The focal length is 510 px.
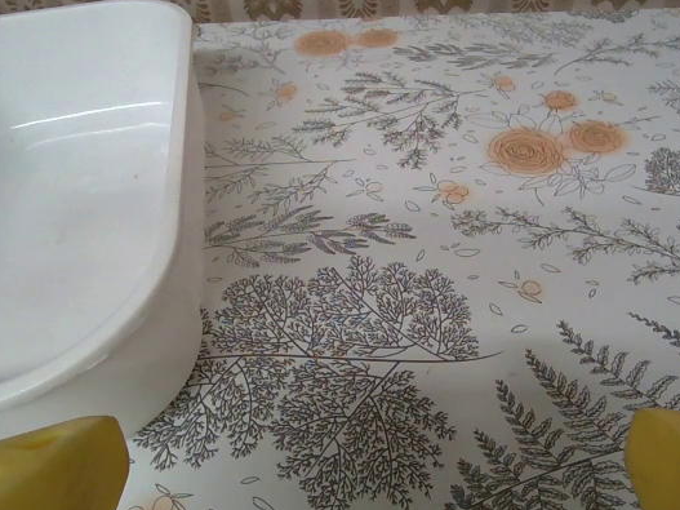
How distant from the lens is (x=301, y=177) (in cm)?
26.9

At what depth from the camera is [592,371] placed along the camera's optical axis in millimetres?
181

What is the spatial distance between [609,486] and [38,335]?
8.76 inches

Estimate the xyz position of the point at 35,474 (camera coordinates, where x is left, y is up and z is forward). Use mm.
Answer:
(43, -31, 74)

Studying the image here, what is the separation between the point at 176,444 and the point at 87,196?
15.2 centimetres

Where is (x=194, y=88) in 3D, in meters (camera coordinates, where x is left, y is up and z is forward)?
(0.067, 0.076, 0.233)

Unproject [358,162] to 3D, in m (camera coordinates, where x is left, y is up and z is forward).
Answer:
(-0.010, 0.050, 0.273)

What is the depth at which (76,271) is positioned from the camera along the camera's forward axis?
236 mm

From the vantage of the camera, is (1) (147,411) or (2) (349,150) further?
(2) (349,150)

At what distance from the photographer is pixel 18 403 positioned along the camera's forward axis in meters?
0.124

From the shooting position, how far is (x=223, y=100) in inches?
12.87

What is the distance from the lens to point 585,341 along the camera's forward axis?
189 millimetres

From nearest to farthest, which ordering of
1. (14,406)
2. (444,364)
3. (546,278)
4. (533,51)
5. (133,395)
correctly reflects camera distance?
(14,406)
(133,395)
(444,364)
(546,278)
(533,51)

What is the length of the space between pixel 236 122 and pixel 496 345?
0.205 meters

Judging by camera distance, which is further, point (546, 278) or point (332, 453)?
point (546, 278)

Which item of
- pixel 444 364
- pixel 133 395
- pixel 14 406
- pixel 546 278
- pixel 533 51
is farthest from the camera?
pixel 533 51

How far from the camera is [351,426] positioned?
0.178 meters

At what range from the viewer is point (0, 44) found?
28.0cm

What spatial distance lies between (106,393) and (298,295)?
9.0 cm

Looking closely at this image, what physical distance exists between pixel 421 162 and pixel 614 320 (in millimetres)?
125

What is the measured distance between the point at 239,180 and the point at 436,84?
14.1 centimetres

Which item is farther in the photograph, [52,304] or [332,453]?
[52,304]

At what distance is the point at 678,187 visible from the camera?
23.7 cm
